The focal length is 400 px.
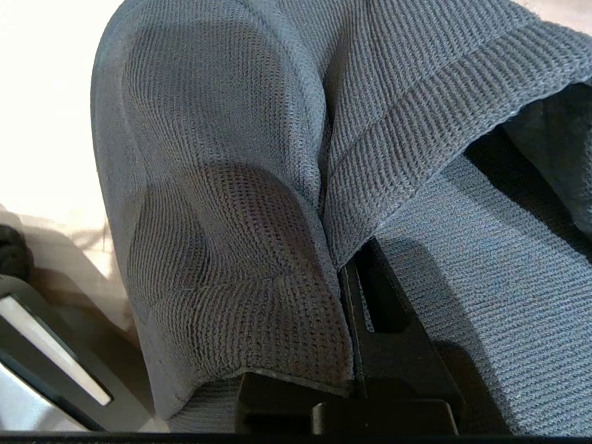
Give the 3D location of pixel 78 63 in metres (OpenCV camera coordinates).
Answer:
(-0.245, -0.178, 0.439)

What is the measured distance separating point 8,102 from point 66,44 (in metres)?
0.096

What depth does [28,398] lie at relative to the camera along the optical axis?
26.1 centimetres

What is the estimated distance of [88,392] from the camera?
0.989ft

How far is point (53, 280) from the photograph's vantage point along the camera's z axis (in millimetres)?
491

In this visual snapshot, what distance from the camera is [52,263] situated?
48.6cm

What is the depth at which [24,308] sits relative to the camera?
0.299m

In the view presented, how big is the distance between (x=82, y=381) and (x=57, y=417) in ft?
0.119

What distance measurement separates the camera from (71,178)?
46.7cm

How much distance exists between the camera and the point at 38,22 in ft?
1.406

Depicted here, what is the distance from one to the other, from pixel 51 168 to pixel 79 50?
13.8cm

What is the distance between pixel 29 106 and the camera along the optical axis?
1.465 feet

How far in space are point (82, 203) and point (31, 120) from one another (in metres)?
0.108

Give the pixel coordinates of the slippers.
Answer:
(278,203)

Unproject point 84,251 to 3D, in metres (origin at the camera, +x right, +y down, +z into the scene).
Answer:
(-0.262, 0.037, 0.485)
